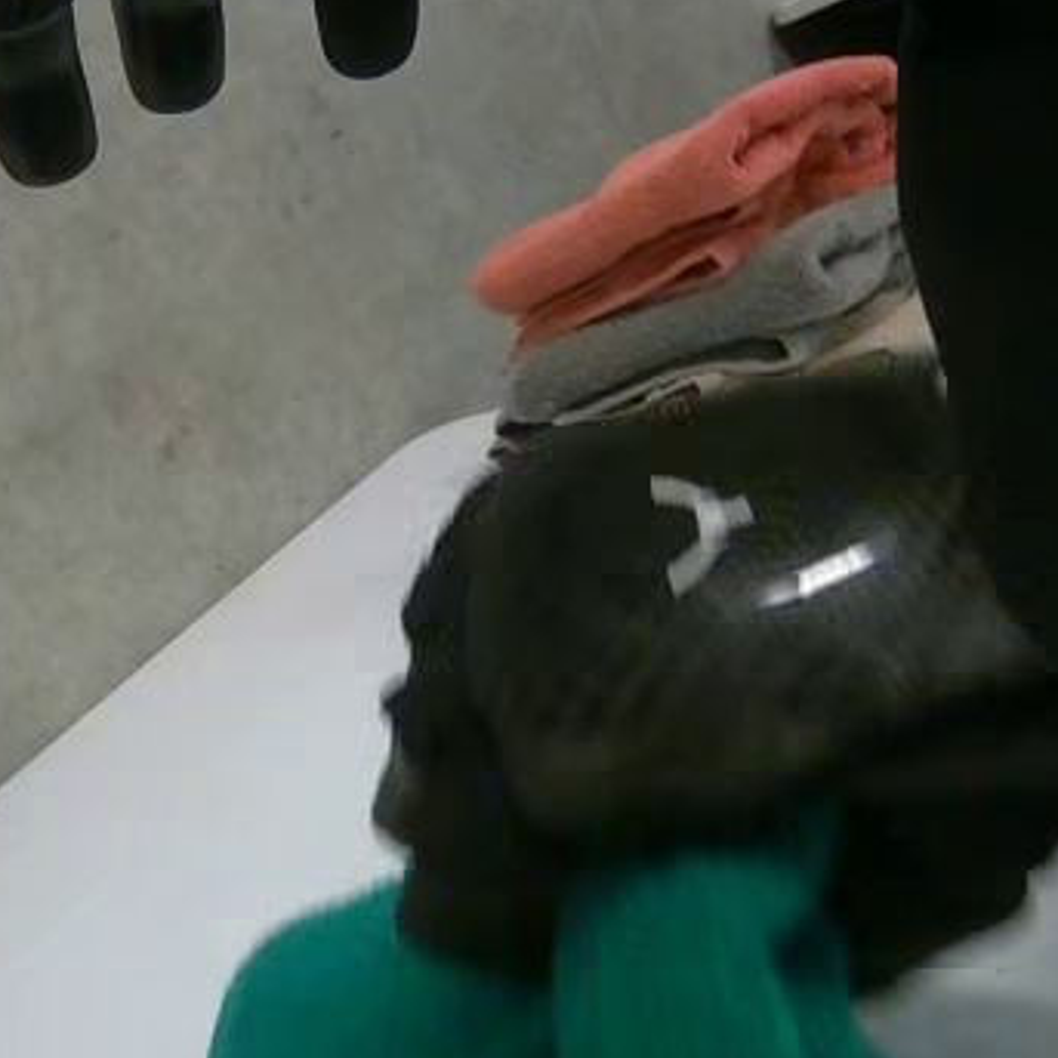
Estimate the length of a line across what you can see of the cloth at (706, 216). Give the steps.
True size ≈ 6.7 cm
Edges: (664, 141), (733, 264)
Apparent size = √((733 − 664)² + (264 − 141)²) = 141 px
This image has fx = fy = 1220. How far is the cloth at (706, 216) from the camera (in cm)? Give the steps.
Distance from the camera = focal length × true size ÷ apparent size = 1220 × 6.7 ÷ 141 = 58.0 cm
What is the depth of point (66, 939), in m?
0.50
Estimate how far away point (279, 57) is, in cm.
94.5
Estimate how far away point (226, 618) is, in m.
0.80
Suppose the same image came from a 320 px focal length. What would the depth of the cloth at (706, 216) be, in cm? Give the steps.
Distance from the camera = focal length × true size ÷ apparent size = 320 × 6.7 ÷ 141 = 15.2 cm
